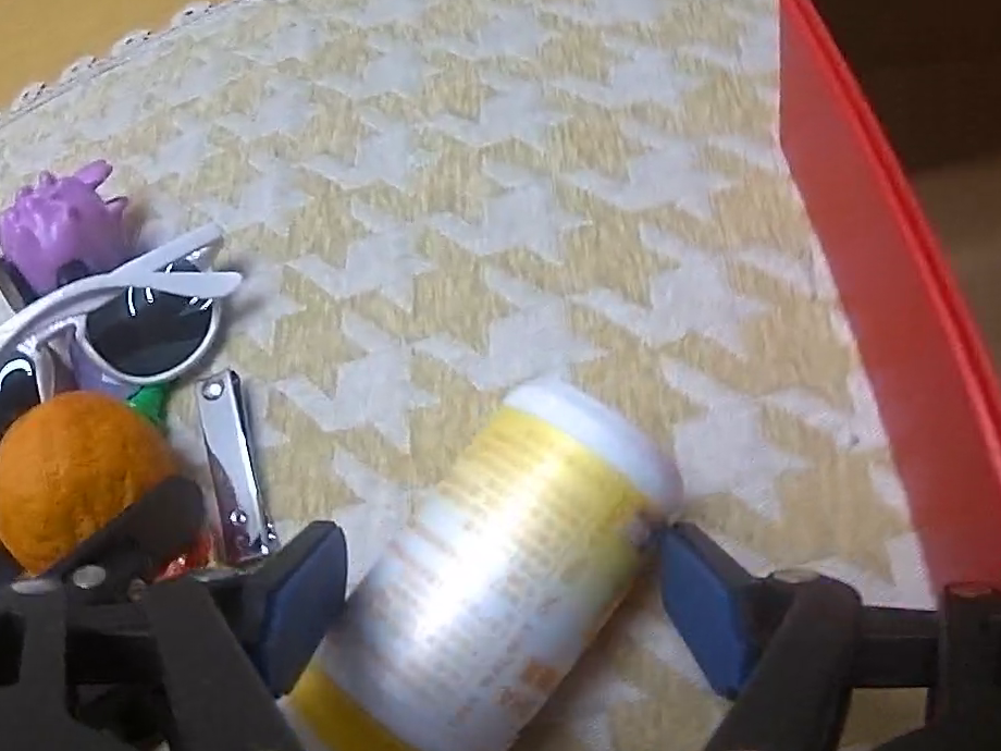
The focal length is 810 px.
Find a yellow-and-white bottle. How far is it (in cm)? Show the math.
Position in the image: (513, 567)
Edge pixels: (410, 532), (577, 661)
Size in the image = √((577 − 410)² + (661 − 532)²) = 211 px
Real size ≈ 4.1 cm
Distance = focal length × real size / size in the image = 810 × 4.1 / 211 = 15.7 cm
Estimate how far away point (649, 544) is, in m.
0.159
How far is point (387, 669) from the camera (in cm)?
13.7
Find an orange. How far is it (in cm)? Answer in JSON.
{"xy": [77, 481], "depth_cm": 17.6}
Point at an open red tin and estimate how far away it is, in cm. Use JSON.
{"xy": [905, 263], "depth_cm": 14.2}
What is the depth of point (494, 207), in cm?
24.4
